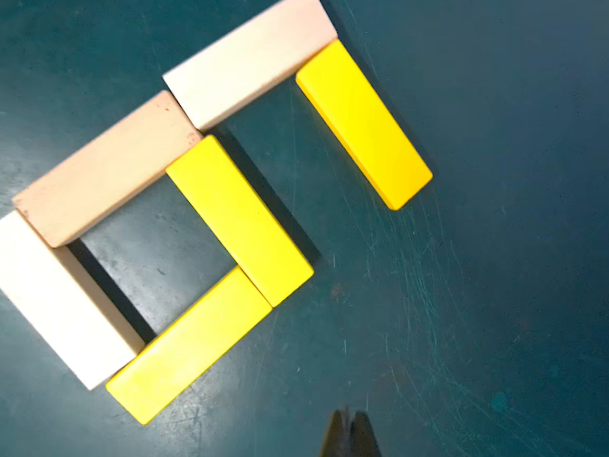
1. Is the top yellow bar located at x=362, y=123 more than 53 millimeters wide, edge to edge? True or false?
false
